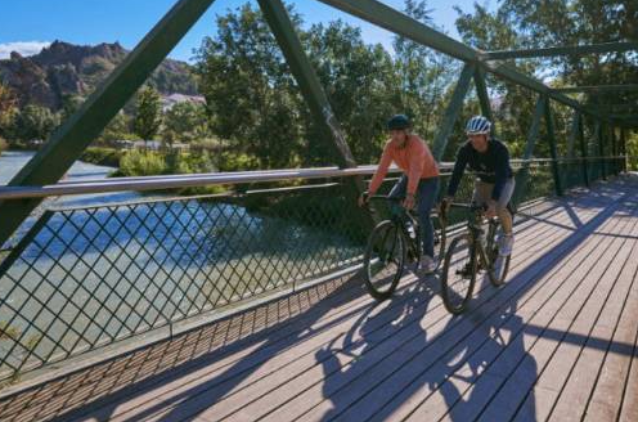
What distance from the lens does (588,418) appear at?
2.34 m

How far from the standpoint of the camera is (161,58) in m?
3.17

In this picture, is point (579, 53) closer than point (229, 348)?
No

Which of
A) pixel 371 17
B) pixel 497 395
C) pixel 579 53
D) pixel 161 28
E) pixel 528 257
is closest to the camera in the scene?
pixel 497 395

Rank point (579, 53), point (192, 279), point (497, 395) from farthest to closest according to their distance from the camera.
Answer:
1. point (579, 53)
2. point (192, 279)
3. point (497, 395)

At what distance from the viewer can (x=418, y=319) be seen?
12.2 feet

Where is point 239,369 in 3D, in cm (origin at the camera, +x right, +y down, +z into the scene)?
(-47, 99, 311)

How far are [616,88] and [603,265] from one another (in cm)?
735

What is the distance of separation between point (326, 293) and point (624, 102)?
2028 cm

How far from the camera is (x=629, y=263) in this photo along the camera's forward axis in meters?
5.17

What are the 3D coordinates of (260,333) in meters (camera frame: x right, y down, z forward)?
(-0.40, 0.90, 3.62)

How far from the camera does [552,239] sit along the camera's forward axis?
6378 mm

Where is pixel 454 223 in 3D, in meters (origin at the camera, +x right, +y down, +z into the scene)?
(2.47, 0.22, 7.96)

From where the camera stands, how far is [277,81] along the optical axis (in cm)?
2152

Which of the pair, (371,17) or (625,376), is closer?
(625,376)

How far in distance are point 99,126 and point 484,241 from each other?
315 cm

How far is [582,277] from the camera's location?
4.66m

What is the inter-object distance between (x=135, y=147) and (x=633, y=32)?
41382 mm

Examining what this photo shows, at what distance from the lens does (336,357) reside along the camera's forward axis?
10.5ft

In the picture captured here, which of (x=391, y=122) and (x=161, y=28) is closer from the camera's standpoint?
(x=161, y=28)

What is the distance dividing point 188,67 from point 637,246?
21258 mm

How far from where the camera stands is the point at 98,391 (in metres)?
2.97

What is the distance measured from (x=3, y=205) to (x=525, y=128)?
2748cm
